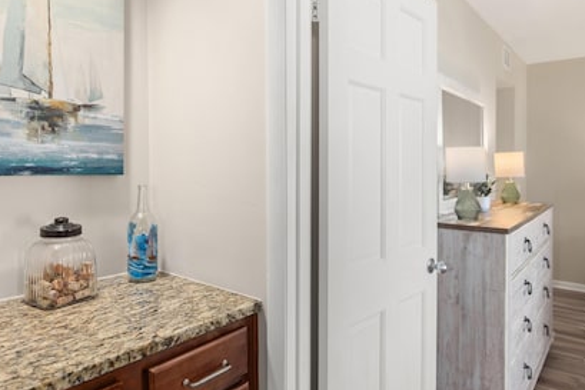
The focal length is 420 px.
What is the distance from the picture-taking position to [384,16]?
1.52 metres

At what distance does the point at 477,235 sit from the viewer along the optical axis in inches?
81.0

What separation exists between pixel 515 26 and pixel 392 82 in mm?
2972

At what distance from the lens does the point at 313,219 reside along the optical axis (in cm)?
137

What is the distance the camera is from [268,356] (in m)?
1.29

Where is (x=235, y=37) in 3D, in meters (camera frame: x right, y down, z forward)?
(-0.18, -0.50, 1.30)

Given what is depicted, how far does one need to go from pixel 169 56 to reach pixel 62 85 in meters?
0.38

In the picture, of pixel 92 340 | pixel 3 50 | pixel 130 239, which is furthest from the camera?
pixel 130 239

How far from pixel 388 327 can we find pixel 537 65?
4.61 meters

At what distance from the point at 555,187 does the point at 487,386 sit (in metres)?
3.62

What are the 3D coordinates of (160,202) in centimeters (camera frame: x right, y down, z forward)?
(-51, 3, 158)

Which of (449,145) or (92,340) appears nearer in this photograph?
(92,340)

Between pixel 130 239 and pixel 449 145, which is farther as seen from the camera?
pixel 449 145

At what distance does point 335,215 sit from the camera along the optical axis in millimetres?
1332

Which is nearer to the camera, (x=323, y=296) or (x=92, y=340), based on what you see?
(x=92, y=340)

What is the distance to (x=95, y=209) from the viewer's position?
1.47 metres

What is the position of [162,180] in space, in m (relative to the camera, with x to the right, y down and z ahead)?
(-0.50, -0.06, 1.58)

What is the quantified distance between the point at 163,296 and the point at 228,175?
0.43 meters

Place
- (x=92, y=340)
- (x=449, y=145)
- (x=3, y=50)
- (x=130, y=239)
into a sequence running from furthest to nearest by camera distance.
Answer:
1. (x=449, y=145)
2. (x=130, y=239)
3. (x=3, y=50)
4. (x=92, y=340)

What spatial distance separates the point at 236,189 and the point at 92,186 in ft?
1.79

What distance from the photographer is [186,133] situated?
1.47 metres

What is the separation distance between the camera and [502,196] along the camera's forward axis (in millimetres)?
3323

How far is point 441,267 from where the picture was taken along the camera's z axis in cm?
183
